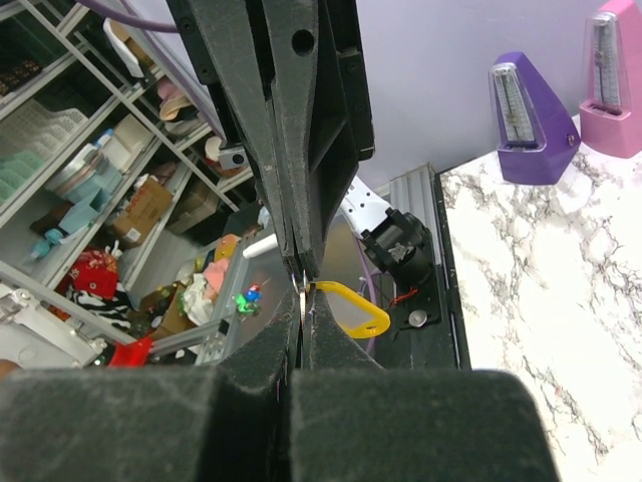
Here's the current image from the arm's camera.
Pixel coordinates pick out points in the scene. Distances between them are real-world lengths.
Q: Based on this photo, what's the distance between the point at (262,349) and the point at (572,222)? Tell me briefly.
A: roughly 23.8 inches
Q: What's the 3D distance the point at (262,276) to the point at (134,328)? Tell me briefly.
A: Looks like 54.4 inches.
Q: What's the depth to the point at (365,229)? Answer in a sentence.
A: The camera is 22.2 inches from the point at (365,229).
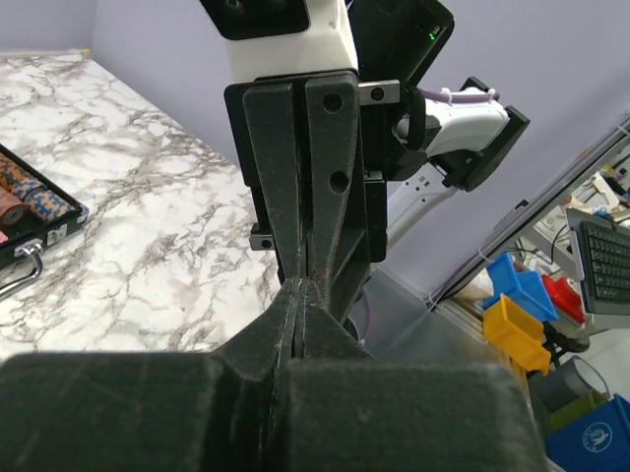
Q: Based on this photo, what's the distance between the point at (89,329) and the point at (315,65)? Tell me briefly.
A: roughly 18.0 inches
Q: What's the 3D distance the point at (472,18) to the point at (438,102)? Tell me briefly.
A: Looks like 16.2 inches.
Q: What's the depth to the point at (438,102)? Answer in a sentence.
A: The camera is 14.8 inches from the point at (438,102).
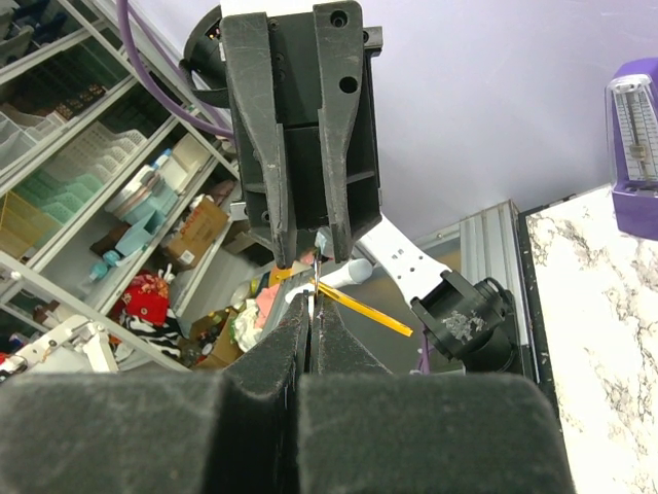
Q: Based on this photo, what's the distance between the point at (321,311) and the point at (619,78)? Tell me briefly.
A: roughly 17.5 inches
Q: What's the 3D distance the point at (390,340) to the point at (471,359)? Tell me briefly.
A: Looks like 7.5 inches.
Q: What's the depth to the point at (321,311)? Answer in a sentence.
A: The camera is 4.8 inches from the point at (321,311).
